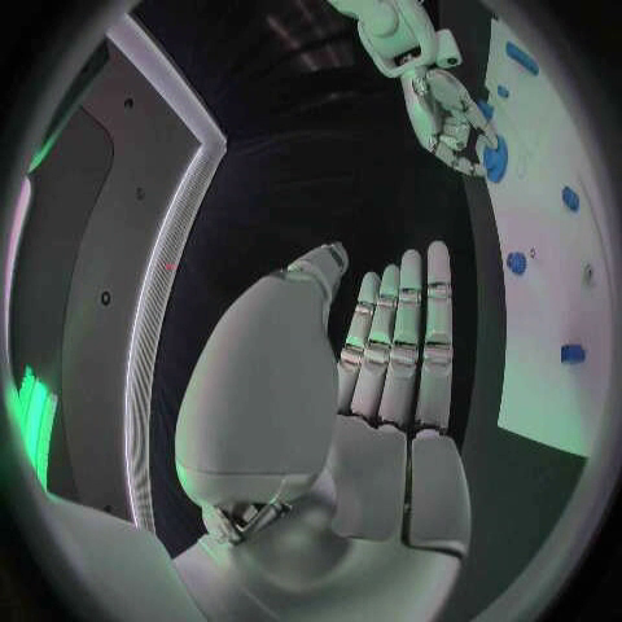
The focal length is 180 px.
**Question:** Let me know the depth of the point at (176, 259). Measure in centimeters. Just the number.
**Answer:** 96.5

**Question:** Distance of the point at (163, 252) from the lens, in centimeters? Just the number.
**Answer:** 90.4

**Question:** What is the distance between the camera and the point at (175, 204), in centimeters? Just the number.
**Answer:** 95.9

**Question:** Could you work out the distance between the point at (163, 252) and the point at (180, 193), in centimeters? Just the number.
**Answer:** 39.1

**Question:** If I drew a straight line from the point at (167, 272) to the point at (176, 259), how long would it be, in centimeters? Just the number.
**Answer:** 9.6

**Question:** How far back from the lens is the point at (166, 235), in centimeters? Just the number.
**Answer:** 91.7

